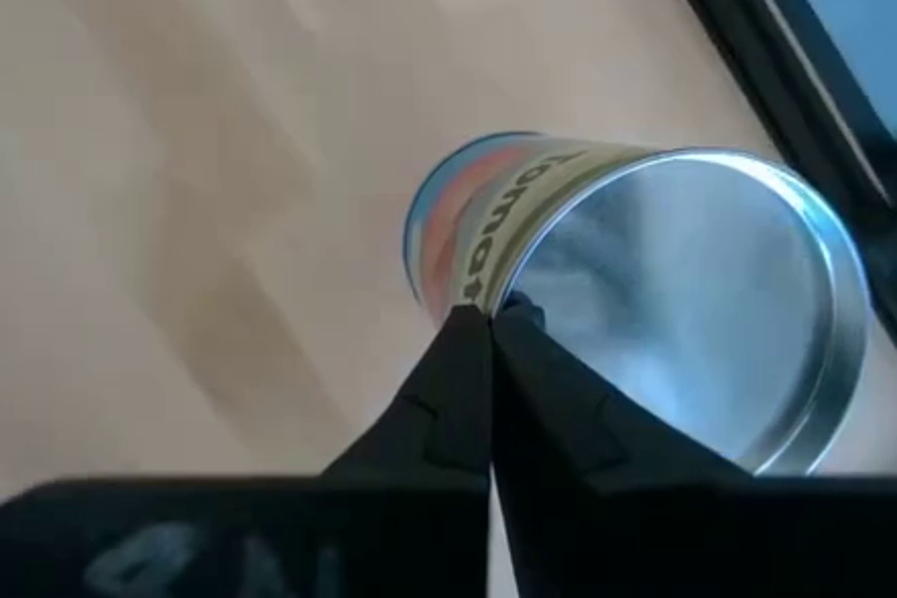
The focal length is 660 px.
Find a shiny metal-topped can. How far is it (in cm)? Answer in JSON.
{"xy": [678, 326], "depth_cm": 13.1}
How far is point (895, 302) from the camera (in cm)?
31.0
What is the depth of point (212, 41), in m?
0.293
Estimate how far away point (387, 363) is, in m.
0.304
